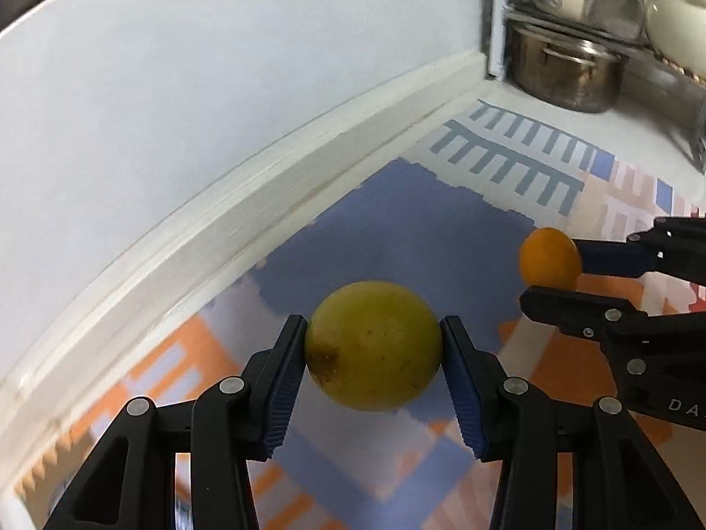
> If the orange at (549,256) were pushed a little toward the right edge of the frame, would it get farther from the centre?
(1) no (2) yes
2
> If the camera had to dodge the steel pot at (565,71), which way should it dodge, left or right?
(1) left (2) right
1
> Does nudging the orange at (549,256) toward the left edge of the picture mean closing in on the yellow lemon sideways?
(1) yes (2) no
1
> Which direction should the orange at (549,256) be pushed, away from the camera or toward the camera, so it ends up the same distance from the lens as the yellow lemon?
(1) toward the camera (2) away from the camera
1
> If the steel pot at (565,71) were pushed a little toward the right edge of the frame, would it get farther from the centre?
(1) yes (2) no
1
> A laser rangefinder at the camera fires one pulse that strikes both the orange at (549,256) and the yellow lemon. Does the reflection off the orange at (549,256) come back later?
(1) no (2) yes
2
